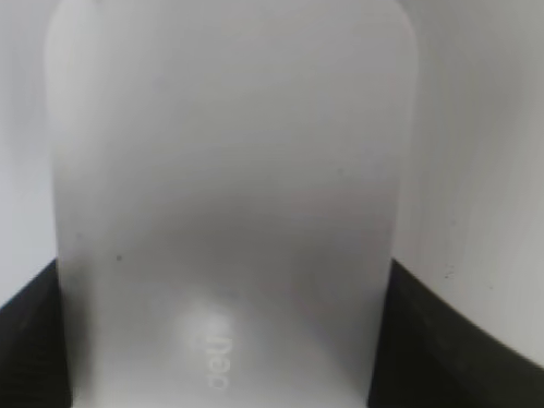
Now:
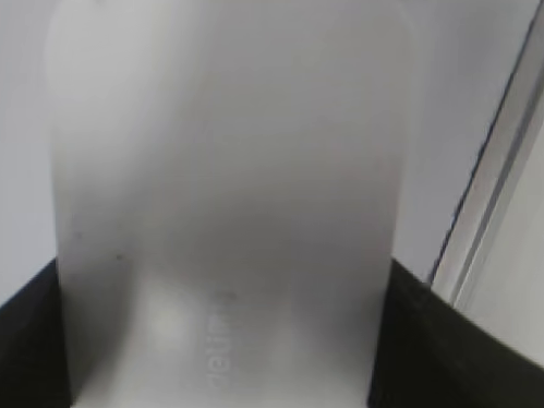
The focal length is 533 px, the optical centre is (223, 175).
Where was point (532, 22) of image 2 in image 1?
out of view
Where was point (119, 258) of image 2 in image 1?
moved
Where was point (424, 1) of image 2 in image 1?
out of view
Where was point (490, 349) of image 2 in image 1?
on the gripper
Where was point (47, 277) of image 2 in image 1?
on the gripper
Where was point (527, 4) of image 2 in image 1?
out of view
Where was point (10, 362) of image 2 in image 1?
on the gripper
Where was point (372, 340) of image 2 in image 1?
on the gripper
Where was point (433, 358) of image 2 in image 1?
on the gripper
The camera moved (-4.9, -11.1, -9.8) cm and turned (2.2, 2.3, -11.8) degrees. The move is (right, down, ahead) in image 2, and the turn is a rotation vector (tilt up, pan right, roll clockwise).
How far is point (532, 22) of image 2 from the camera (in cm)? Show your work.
In image 1: out of view, so can't triangulate
Depth by eye ≈ 21.8 cm
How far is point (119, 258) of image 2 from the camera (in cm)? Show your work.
In image 1: it moved, so can't triangulate
Depth by eye ≈ 9.7 cm
